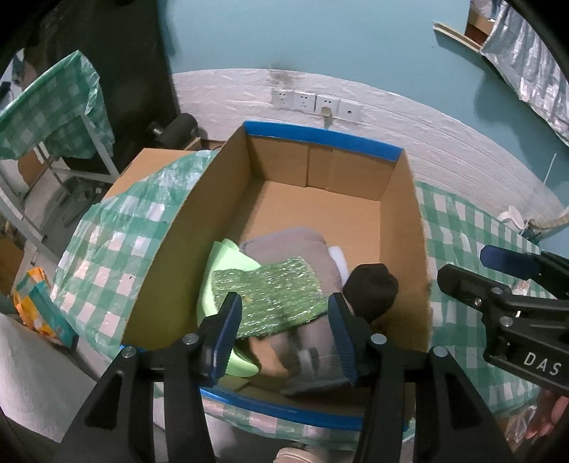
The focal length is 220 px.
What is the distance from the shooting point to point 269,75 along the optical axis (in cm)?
63.6

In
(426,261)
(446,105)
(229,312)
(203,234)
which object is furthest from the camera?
(446,105)

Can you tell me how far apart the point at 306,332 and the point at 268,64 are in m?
0.828

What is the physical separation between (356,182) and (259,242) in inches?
6.80

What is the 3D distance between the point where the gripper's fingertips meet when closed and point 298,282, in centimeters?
8.7

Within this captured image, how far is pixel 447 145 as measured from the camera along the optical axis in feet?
1.968

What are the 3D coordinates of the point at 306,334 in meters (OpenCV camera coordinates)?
(0.021, 0.086, 0.188)

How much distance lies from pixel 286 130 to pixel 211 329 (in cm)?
26.5

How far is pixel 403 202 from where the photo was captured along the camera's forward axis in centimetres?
22.5

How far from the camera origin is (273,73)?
624 mm

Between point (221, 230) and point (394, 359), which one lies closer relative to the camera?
point (394, 359)

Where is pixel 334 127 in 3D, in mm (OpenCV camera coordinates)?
(196, -439, 749)

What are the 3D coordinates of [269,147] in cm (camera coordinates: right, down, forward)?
(-2.1, -13.6, 30.1)

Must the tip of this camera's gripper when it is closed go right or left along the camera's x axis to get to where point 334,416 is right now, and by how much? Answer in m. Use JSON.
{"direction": "right", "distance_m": 0.034}

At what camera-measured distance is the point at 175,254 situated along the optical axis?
192 millimetres

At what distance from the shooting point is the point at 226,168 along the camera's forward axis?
0.859ft

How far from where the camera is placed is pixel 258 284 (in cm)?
20.8

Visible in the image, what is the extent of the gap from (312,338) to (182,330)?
14.7 cm

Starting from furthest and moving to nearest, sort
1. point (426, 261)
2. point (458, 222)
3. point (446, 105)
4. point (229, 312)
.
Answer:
1. point (446, 105)
2. point (458, 222)
3. point (426, 261)
4. point (229, 312)

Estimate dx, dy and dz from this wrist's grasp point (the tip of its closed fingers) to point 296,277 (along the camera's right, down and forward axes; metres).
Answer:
(0.013, 0.002, 0.090)

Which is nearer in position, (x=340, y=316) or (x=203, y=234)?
(x=340, y=316)

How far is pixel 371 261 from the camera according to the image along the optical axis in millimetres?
280

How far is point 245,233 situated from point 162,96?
0.898 meters

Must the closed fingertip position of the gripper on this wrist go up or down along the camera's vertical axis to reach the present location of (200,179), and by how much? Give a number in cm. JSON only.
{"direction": "up", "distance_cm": 9.9}

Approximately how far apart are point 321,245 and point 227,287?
0.410ft

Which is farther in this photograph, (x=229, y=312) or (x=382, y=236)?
(x=382, y=236)

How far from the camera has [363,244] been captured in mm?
295
